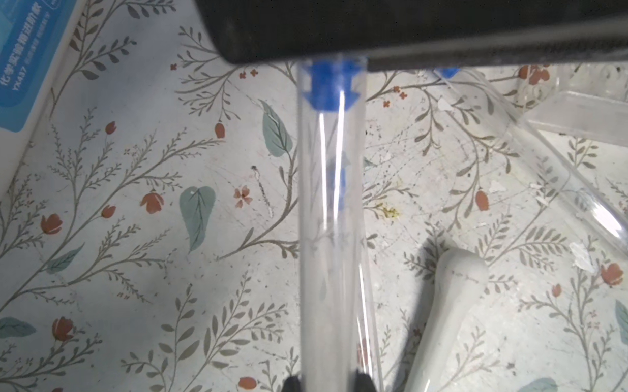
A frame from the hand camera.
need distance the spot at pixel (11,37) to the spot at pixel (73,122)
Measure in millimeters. Just about 47 mm.
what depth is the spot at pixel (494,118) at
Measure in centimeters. Approximately 19.3 cm.
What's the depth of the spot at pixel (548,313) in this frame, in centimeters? Approximately 18.1 cm.
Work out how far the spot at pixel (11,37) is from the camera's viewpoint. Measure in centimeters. 16.2 cm.
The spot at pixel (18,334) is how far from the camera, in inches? Approximately 7.4 in.
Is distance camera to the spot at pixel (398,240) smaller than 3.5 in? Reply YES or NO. NO
